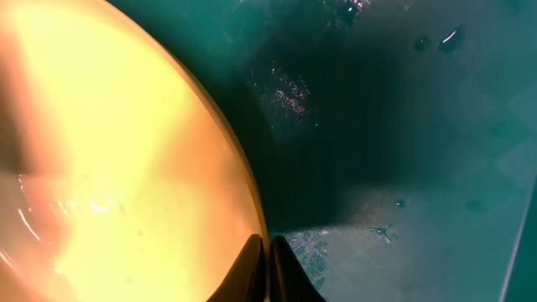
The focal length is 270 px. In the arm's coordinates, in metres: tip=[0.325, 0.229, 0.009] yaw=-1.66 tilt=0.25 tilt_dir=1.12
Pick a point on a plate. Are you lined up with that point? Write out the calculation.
Plate: pixel (109, 151)
Where the gripper would land: (273, 228)
Offset right in the picture ~ -0.071 m
Offset up in the picture ~ 0.026 m
Picture right, in the arm's axes = (cos(yaw), sin(yaw)) = (cos(-1.66), sin(-1.66)) = (-0.089, -0.996)
Picture up, in the arm's axes = (-sin(yaw), cos(yaw)) = (0.996, -0.089)
Move = offset right * picture right + offset up * picture up = -0.071 * (-0.089, -0.996) + 0.026 * (0.996, -0.089) = (0.032, 0.068) m
Goal = tip + move = (0.325, 0.229) + (0.032, 0.068) = (0.357, 0.297) m
Distance to move = sqrt(0.032**2 + 0.068**2) = 0.075 m
Lined up (within 0.02 m)? 0.075 >= 0.02, so no
